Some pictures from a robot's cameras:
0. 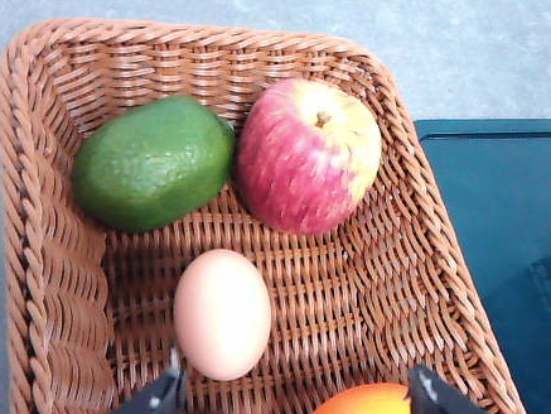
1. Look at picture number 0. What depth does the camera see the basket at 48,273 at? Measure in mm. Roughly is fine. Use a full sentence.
The distance from the camera to the basket at 48,273 is 221 mm.
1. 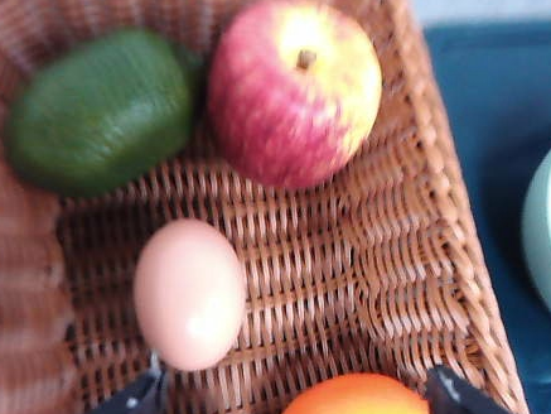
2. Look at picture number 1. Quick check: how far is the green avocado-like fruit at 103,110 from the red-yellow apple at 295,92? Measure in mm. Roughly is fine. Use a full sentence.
The real-world distance between the green avocado-like fruit at 103,110 and the red-yellow apple at 295,92 is approximately 69 mm.
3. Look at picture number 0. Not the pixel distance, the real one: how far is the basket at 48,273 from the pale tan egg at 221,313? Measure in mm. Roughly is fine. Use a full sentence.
Between the basket at 48,273 and the pale tan egg at 221,313, the distance is 69 mm.
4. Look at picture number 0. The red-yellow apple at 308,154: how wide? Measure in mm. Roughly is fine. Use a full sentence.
To fit around the red-yellow apple at 308,154, the fingers should spread 68 mm.
